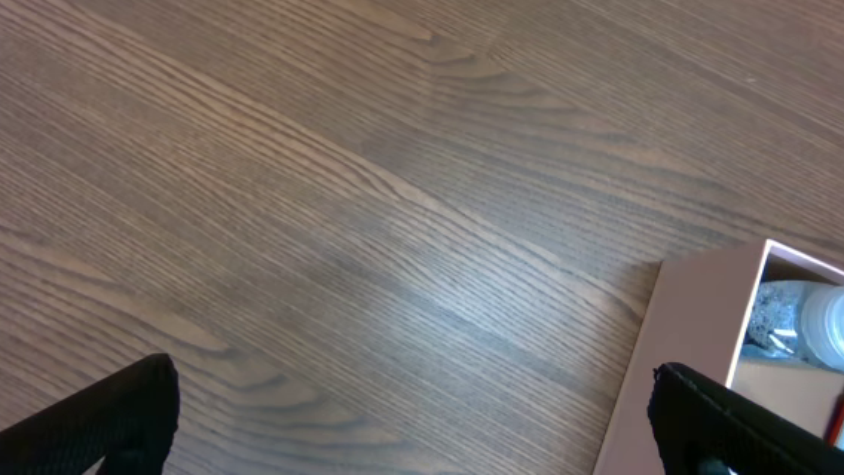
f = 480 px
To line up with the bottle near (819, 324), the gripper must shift right.
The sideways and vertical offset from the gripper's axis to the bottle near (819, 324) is 0.20 metres right and 0.09 metres down.
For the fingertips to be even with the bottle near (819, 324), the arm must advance 0.12 metres.
